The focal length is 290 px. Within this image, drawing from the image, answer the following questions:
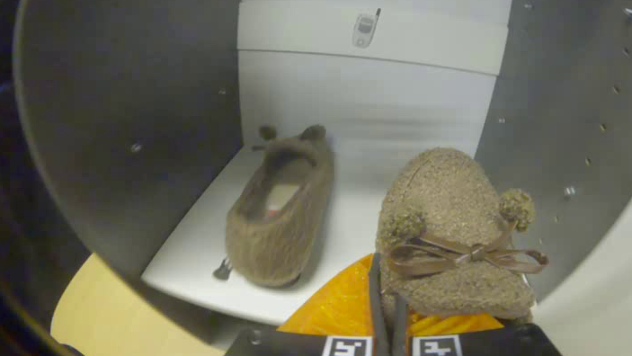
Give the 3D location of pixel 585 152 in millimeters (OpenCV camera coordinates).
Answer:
(177, -14, 136)

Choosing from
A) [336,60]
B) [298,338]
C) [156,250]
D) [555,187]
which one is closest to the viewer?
[298,338]

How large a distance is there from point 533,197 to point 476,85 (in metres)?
0.198

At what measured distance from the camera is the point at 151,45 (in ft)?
0.637

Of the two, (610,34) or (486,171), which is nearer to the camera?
(610,34)

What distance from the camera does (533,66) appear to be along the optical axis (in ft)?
0.676

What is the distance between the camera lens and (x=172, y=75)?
23.7 cm

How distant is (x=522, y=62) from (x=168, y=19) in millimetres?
354

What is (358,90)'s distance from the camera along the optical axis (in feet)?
1.180

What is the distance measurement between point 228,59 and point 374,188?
0.845ft

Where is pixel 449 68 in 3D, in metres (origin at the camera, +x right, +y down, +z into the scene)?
(0.161, -0.156, 0.315)

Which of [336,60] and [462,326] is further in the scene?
[336,60]

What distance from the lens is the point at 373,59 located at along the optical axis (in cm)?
33.0

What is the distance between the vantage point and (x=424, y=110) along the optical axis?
14.07 inches

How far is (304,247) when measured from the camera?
212mm

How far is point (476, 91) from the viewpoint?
0.323 metres

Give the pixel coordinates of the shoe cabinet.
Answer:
(123, 75)

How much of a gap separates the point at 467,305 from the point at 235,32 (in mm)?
384
